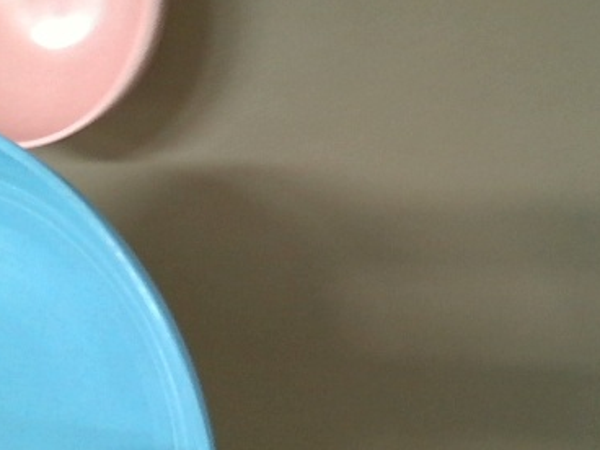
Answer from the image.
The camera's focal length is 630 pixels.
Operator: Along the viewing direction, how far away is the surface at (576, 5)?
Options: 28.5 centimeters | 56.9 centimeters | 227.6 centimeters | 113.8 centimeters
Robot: 28.5 centimeters
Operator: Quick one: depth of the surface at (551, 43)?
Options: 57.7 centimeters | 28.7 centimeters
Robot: 28.7 centimeters
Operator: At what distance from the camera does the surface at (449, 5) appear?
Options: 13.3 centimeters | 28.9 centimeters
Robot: 28.9 centimeters
